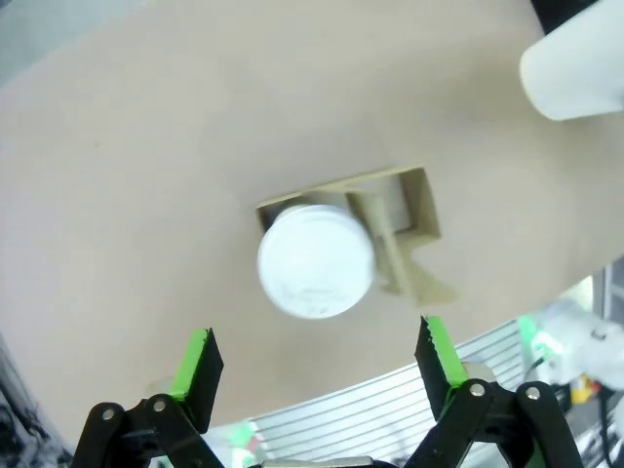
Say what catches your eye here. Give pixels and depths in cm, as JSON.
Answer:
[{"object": "carrier", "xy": [418, 205], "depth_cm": 43.5}, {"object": "lidded cup", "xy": [316, 262], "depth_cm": 26.0}]

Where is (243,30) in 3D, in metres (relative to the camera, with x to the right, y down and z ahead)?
(-0.088, -0.267, 0.394)

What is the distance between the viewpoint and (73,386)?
1.402 feet

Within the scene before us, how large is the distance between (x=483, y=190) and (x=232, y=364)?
425 millimetres

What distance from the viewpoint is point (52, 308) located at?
0.410 metres

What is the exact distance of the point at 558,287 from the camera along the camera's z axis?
50.5cm

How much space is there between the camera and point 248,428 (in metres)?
0.618

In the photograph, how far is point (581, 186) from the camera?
485 mm

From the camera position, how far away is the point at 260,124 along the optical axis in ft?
1.359

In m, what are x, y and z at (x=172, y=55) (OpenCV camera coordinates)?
(-0.179, -0.236, 0.387)

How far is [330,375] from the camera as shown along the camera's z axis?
471 mm

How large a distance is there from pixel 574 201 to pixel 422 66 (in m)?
0.350

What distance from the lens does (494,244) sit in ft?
1.558

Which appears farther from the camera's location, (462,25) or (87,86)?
(462,25)

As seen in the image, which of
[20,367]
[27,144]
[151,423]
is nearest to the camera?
[151,423]

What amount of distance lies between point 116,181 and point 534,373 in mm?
891

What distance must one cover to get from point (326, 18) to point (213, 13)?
149mm
